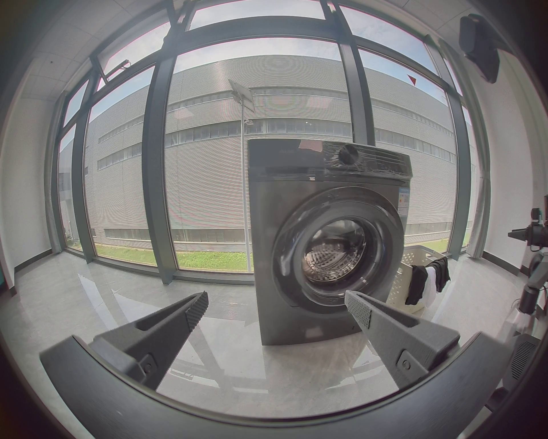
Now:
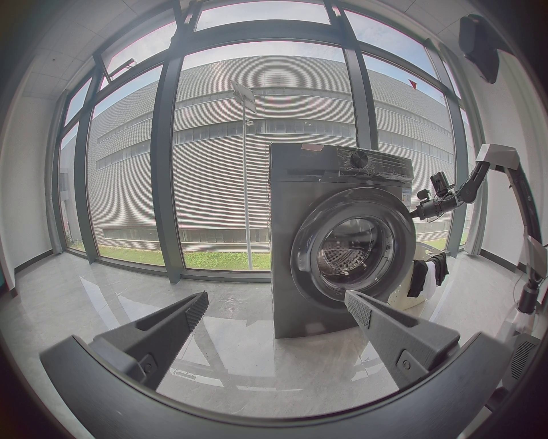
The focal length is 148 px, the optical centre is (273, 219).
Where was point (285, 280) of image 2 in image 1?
[268, 285]
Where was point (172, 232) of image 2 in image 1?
[164, 233]
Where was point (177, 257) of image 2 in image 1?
[169, 258]
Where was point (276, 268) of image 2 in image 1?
[258, 272]
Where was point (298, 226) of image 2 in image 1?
[281, 228]
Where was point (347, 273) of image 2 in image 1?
[335, 277]
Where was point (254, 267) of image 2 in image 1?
[246, 270]
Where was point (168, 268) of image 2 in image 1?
[160, 269]
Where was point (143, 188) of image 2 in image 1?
[137, 188]
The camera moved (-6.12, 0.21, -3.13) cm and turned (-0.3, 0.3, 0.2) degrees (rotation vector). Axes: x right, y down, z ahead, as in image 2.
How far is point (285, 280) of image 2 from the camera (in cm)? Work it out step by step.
In image 1: (268, 285)
Lens distortion: small
With the camera's turn undone = (268, 285) rotated by (0.3, -0.3, -0.2) degrees = (267, 284)
Parallax in x = 267 − 285 = -18 px
Pixels from centre = 267 − 273 = -6 px
Depth = (focal length × move right − pixels from centre × move ahead) / parallax = (148 × (-6.12) − (-6) × (-3.13)) / (-18) = (-905.76 − 18.78) / (-18) = -924.54 / (-18) = 51.4 cm
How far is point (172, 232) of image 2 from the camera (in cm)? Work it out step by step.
In image 1: (164, 233)
Lens distortion: too large to triangulate
Depth ≈ 101.7 cm
